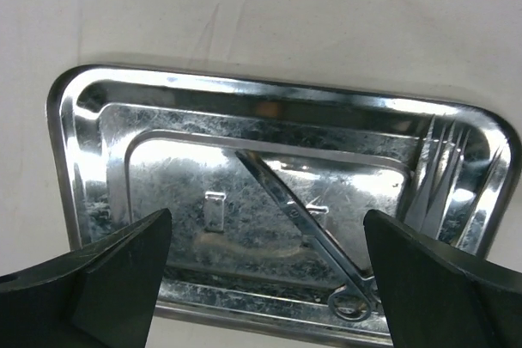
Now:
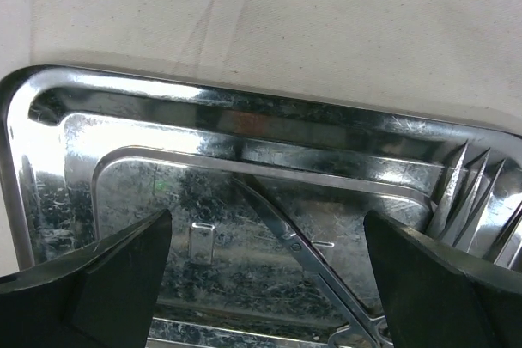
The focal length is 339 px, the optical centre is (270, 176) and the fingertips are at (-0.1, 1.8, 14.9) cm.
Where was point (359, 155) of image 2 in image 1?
[344, 130]
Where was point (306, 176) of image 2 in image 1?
[300, 150]
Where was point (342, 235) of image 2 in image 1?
[333, 202]
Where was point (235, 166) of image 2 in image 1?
[241, 143]
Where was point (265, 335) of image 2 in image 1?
[273, 297]
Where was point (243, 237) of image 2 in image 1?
[249, 205]
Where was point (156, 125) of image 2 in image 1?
[175, 110]
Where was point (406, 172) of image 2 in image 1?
[385, 144]
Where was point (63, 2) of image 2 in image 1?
[102, 15]
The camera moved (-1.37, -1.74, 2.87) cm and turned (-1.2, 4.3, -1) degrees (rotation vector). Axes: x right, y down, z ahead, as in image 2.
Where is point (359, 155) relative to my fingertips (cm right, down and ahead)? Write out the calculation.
Same point in image 1: (344, 130)
Lens distortion: small
Without the rotation = (344, 130) rotated by (1.2, -4.3, 1) degrees = (319, 124)
Shift in x = 319 - 359 = -40 px
Pixels from centre = 319 - 270 = 49 px
Depth = (focal length * move right - pixels from centre * move ahead) / shift = (339 * (-1.37) - 49 * 2.87) / (-40) = (-464.43 - 140.63) / (-40) = -605.06 / (-40) = 15.1 cm
Right of the camera = (x - centre x) * depth / focal length = (359 - 270) * 15.1 / 339 = 4.0 cm
Down from the camera = (y - centre y) * depth / focal length = (155 - 176) * 15.1 / 339 = -0.9 cm
Offset = (right, down, depth) - fingertips = (4.0, -0.9, 15.1) - (-0.1, 1.8, 14.9) = (4.1, -2.7, 0.2) cm
Between the fingers? no
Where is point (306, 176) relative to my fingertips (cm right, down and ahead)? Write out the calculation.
Same point in image 1: (300, 150)
Lens distortion: small
Without the rotation = (300, 150) rotated by (1.2, -4.3, 1) degrees = (275, 143)
Shift in y = 143 - 176 = -33 px
Pixels from centre = 143 - 176 = -33 px
Depth = (focal length * move down - pixels from centre * move ahead) / shift = (339 * (-1.74) - (-33) * 2.87) / (-33) = (-589.86 - (-94.71)) / (-33) = -495.15 / (-33) = 15.0 cm
Right of the camera = (x - centre x) * depth / focal length = (306 - 270) * 15.0 / 339 = 1.6 cm
Down from the camera = (y - centre y) * depth / focal length = (176 - 176) * 15.0 / 339 = 0.0 cm
Offset = (right, down, depth) - fingertips = (1.6, 0.0, 15.0) - (-0.1, 1.8, 14.9) = (1.7, -1.8, 0.1) cm
Between the fingers? maybe
